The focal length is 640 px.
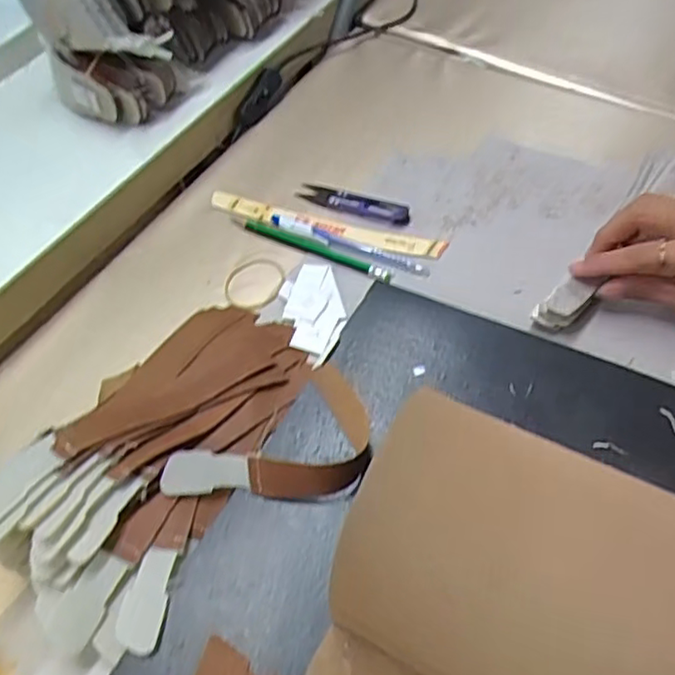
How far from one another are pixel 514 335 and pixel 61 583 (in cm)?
31.2

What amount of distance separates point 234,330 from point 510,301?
0.20 metres

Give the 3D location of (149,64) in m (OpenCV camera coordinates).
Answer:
(-0.155, -0.225, 0.524)

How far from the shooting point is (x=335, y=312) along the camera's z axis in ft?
1.54

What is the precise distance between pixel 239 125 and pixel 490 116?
24.1cm

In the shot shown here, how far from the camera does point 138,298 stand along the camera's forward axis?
1.616 ft

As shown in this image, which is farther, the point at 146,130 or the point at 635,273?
the point at 146,130

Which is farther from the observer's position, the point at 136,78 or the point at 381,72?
the point at 381,72

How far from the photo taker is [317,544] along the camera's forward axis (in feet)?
1.19

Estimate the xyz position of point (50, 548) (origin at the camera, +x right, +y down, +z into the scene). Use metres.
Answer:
(-0.155, 0.114, 0.344)

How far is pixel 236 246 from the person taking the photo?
51.9 cm

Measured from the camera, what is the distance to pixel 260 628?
0.34 meters

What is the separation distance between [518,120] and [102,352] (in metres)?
0.44

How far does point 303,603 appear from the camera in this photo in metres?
0.35

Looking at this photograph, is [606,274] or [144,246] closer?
[606,274]

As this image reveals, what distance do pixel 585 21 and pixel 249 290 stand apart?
0.49 m

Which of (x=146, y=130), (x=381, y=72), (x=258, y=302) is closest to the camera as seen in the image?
(x=258, y=302)

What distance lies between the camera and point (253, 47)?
619mm

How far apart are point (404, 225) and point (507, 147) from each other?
0.436 ft

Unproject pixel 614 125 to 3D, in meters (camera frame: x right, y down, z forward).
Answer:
(0.257, -0.197, 0.592)

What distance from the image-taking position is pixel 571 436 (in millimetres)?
386

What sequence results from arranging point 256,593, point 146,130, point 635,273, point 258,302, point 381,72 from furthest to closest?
point 381,72
point 146,130
point 258,302
point 635,273
point 256,593

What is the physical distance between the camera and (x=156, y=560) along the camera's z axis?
363mm
